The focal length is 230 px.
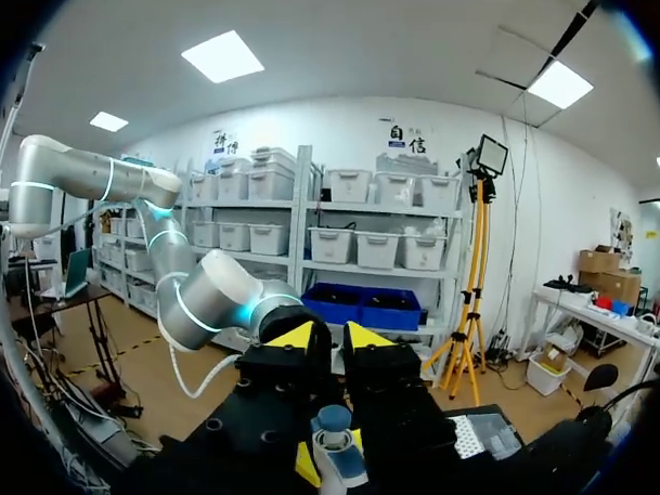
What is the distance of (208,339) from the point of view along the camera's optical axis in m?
0.303

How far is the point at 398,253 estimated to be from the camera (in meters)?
1.596

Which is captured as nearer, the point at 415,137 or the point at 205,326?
the point at 205,326

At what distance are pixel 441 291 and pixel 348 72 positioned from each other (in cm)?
216.6

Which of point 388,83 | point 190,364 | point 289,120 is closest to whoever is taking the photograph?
point 190,364

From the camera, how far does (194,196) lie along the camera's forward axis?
180.4 centimetres

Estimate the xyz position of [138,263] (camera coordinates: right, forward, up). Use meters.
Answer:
(-2.384, 2.095, -0.222)

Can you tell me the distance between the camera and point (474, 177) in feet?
4.122

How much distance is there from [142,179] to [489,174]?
1.757m

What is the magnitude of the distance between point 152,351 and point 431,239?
99.11 inches

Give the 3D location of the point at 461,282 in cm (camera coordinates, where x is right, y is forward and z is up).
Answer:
(89.8, 137.4, -24.3)

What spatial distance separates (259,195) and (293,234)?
1.391ft

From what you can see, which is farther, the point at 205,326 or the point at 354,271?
the point at 354,271

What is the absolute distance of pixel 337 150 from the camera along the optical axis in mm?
2062

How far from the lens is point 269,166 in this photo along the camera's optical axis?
1629 mm

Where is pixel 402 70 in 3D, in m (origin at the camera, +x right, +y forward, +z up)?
(0.638, 1.494, 1.551)

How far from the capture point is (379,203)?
5.081ft

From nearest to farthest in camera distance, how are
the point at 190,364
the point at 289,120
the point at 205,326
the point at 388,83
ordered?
the point at 205,326 → the point at 190,364 → the point at 388,83 → the point at 289,120

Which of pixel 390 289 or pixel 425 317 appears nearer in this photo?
pixel 425 317

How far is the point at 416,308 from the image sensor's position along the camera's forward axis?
154.5 centimetres

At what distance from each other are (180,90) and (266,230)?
2028 millimetres

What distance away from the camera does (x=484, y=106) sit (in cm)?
166.2

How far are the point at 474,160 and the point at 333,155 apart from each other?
51.93 inches
